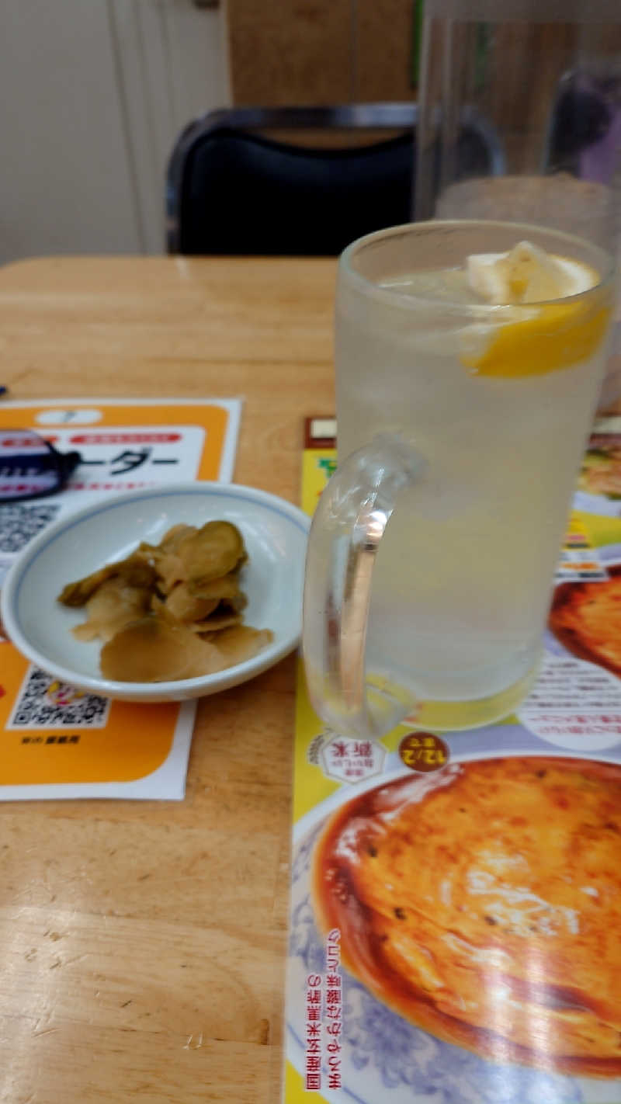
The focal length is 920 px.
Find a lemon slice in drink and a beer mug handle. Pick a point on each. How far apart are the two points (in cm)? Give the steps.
Lemon slice in drink: at (544, 319), depth ~ 24.8 cm
Beer mug handle: at (351, 588), depth ~ 24.8 cm
Difference in the image plane ~ 8.9 cm
Depth difference = 24.8 - 24.8 = 0.0 cm
Distance = sqrt(difference in the image plane**2 + depth difference**2) = sqrt(8.9**2 + 0.0**2) = 8.9 cm
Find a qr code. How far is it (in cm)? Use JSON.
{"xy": [57, 704], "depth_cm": 33.7}
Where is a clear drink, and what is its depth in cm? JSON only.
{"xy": [459, 479], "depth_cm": 27.1}
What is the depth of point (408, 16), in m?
1.231
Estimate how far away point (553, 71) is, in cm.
70.1
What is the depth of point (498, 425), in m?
0.262
